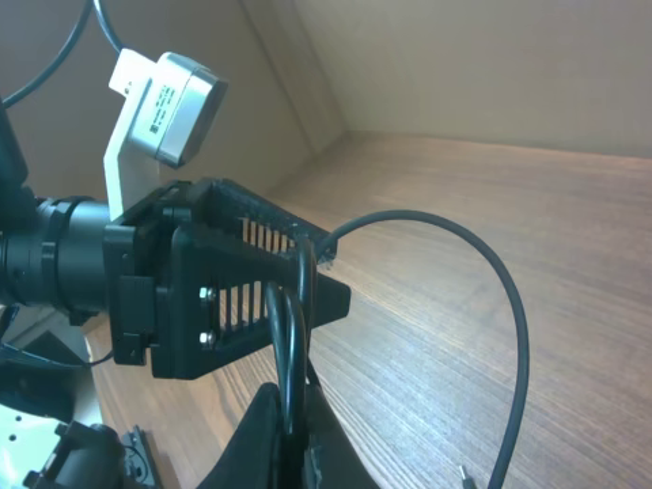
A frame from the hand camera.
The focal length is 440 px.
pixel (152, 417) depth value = 62.6 centimetres.
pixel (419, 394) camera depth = 48.2 centimetres.
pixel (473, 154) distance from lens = 80.1 centimetres.
